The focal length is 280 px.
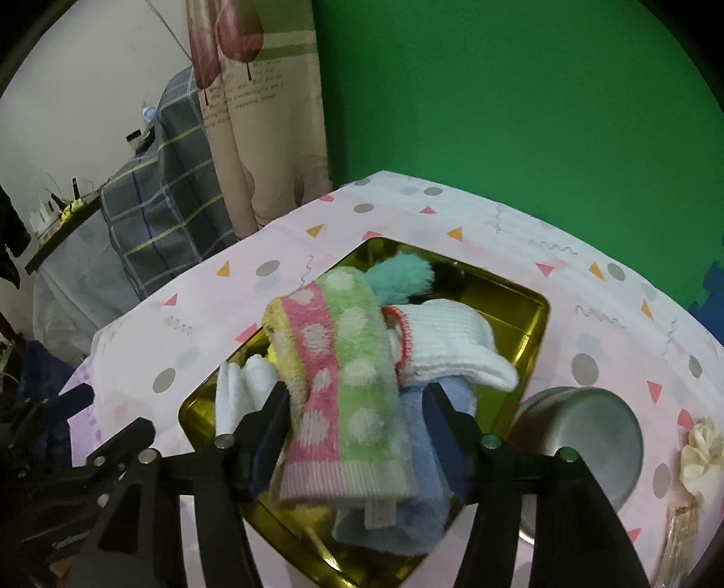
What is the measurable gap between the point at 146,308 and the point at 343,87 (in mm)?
573

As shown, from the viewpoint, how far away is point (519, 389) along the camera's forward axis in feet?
0.459

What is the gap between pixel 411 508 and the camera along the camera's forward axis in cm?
9.4

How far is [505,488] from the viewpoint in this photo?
0.054 meters

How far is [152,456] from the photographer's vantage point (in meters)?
0.059

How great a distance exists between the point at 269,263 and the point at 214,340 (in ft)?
0.414

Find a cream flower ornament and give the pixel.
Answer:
(698, 457)

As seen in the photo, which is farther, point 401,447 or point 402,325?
point 402,325

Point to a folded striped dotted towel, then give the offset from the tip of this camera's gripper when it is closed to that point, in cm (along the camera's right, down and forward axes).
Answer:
(343, 385), offset (-0.6, -0.7, -1.7)

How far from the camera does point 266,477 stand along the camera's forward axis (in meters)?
0.074

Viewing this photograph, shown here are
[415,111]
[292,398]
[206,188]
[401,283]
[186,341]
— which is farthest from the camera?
[206,188]

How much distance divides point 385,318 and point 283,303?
0.053 metres

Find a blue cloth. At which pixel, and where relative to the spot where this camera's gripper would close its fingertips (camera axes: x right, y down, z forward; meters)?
[407,511], offset (0.020, 0.046, -0.036)

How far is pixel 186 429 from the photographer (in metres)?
0.151

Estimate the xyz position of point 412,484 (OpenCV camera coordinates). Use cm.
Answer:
(2.2, 6.7, 9.2)

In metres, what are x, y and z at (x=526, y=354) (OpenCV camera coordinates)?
(0.124, 0.031, 0.174)

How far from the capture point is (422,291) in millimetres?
213

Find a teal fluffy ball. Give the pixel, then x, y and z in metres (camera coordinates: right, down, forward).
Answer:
(402, 271), at (0.035, -0.032, 0.208)

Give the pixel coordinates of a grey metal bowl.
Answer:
(588, 429)

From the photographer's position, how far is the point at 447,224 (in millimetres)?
344

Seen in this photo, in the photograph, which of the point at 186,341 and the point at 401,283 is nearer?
the point at 401,283

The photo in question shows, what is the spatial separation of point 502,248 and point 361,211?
20.9 cm
